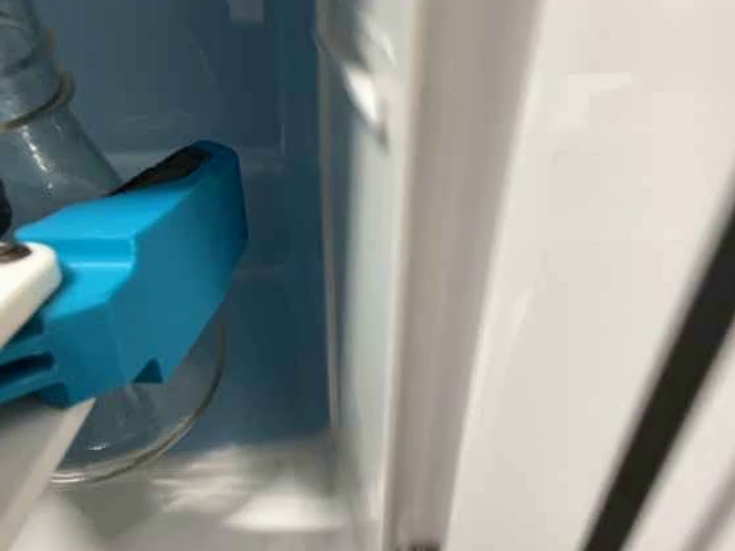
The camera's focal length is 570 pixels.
How much more distant than the surface at (642, 101) is the surface at (101, 549)? Use cm.
=> 12.5 centimetres
How distant is the surface at (642, 101) from the surface at (668, 129)? Use cm.
=> 0.5 centimetres
How far from the camera would you say the surface at (193, 495) is? Use cm.
=> 21.2 centimetres
camera to the surface at (334, 534) distance pls
Use cm.
=> 19.9 centimetres
The surface at (527, 521) or the surface at (443, 547), farther from camera?
=> the surface at (443, 547)
